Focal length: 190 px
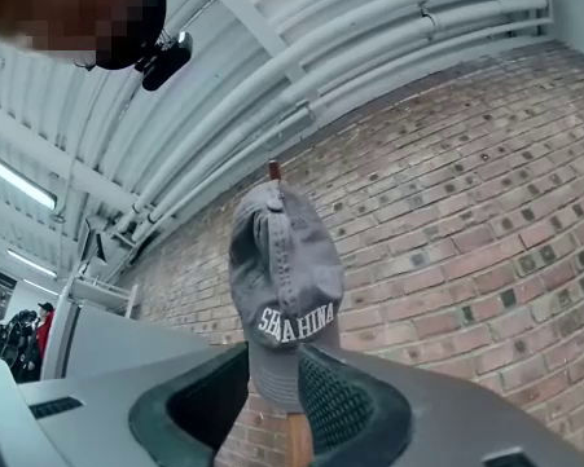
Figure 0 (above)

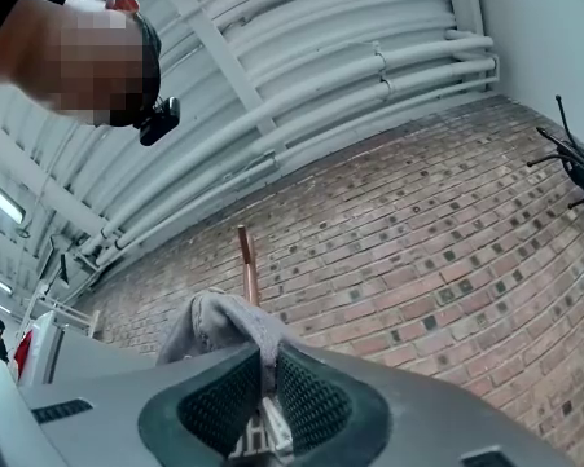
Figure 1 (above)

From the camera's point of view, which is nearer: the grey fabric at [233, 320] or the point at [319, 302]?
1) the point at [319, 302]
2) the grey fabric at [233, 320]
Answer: 2) the grey fabric at [233, 320]
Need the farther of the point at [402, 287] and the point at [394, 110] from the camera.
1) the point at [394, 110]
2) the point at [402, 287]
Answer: 1) the point at [394, 110]
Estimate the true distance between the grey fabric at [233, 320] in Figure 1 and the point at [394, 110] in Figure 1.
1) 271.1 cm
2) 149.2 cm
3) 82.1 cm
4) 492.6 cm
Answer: 2) 149.2 cm
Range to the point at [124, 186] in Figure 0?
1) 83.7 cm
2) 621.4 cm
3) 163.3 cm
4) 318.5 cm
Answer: 3) 163.3 cm
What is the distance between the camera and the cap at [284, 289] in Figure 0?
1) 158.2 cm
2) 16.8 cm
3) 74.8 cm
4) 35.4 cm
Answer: 2) 16.8 cm
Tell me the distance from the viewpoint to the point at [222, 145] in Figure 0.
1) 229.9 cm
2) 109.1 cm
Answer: 2) 109.1 cm
